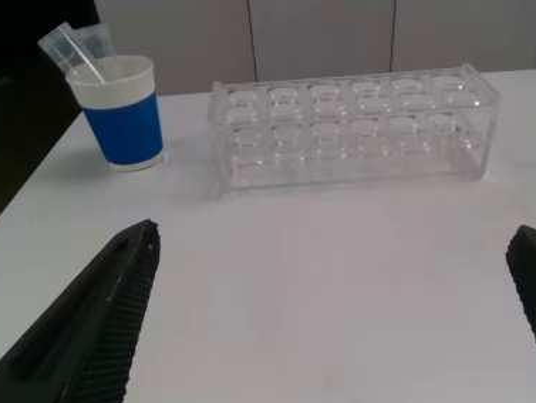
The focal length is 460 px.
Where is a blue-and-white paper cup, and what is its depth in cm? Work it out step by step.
Location: (117, 101)
Opposite edges: (108, 57), (122, 170)
Span in pixels = √((122 − 108)² + (170 − 57)²) = 114 px
Physical span ≈ 10.7 cm
Depth = focal length × physical span / span in pixels = 460 × 10.7 / 114 = 43.2 cm
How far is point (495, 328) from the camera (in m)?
0.281
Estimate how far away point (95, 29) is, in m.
0.416
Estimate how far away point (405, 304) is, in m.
0.302
